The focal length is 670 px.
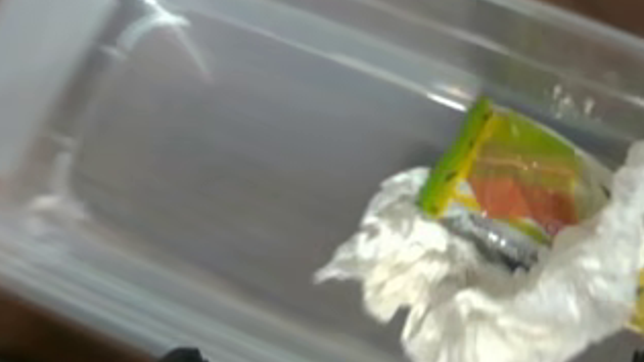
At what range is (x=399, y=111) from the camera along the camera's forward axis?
292mm

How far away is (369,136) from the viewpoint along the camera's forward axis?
0.293 m

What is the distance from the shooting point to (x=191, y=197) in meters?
0.300

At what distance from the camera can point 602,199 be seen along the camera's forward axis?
248 mm

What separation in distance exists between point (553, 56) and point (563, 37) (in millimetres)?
13

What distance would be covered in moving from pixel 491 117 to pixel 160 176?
147 mm

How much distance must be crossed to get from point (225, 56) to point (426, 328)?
0.152 metres

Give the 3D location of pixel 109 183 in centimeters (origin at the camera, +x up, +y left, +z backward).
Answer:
(0.0, 9.2, -30.6)

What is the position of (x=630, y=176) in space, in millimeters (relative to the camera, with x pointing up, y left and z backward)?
(1, -108, -221)

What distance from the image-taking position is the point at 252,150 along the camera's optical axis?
0.300 m

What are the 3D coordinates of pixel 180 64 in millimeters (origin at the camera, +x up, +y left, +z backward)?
(53, 63, -311)

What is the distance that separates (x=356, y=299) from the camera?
0.277m

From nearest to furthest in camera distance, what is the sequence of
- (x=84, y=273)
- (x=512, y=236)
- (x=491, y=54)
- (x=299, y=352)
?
1. (x=491, y=54)
2. (x=512, y=236)
3. (x=299, y=352)
4. (x=84, y=273)

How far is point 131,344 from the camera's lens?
29.3cm

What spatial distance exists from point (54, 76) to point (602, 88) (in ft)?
0.729

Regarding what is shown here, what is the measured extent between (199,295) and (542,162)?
152 mm

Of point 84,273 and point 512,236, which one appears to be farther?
point 84,273

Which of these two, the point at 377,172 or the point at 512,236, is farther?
the point at 377,172

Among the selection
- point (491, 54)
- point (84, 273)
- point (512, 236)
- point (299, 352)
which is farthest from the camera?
point (84, 273)

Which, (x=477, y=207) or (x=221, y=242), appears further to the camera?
(x=221, y=242)

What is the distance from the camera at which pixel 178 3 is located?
315 millimetres

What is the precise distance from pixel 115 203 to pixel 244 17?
101 mm

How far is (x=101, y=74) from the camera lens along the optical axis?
1.014 ft
